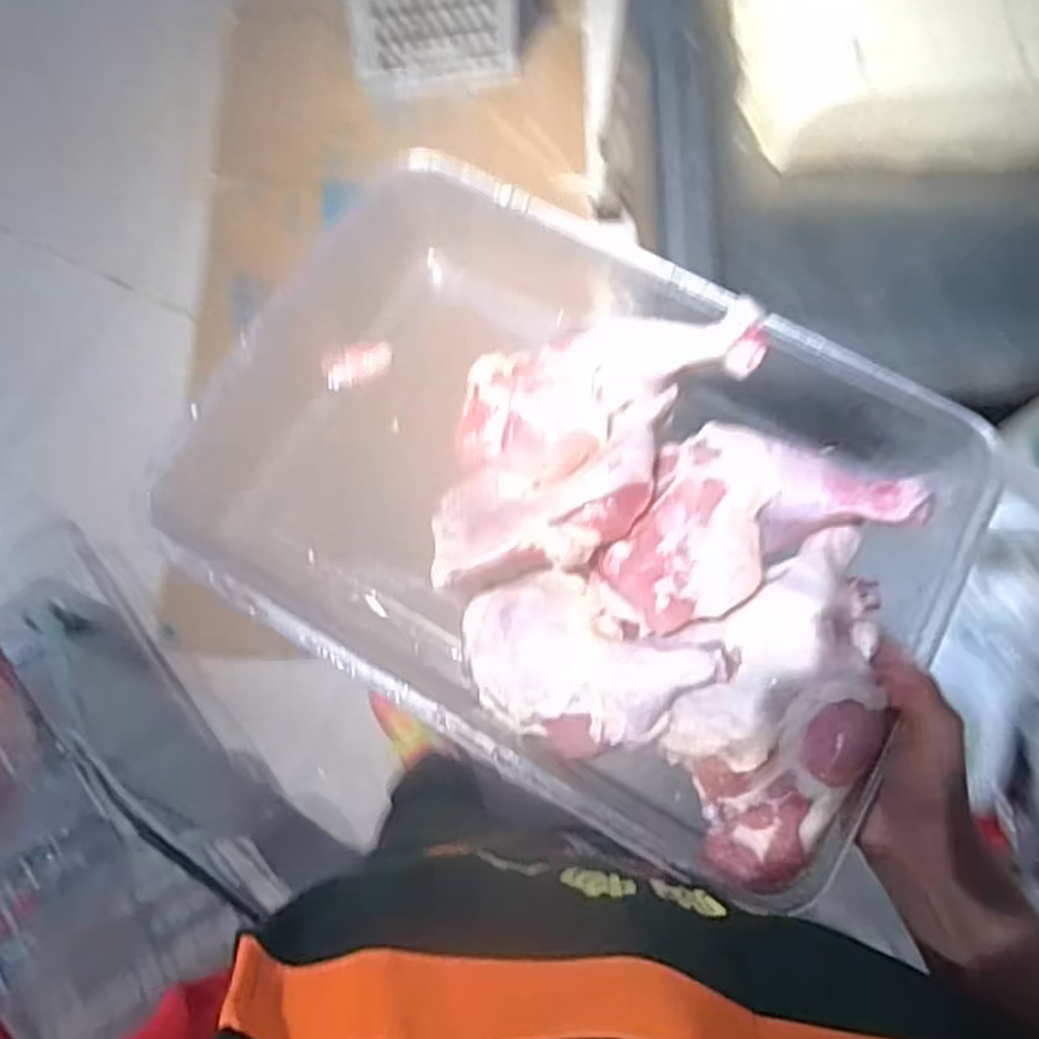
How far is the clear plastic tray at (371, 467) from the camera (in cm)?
48.5
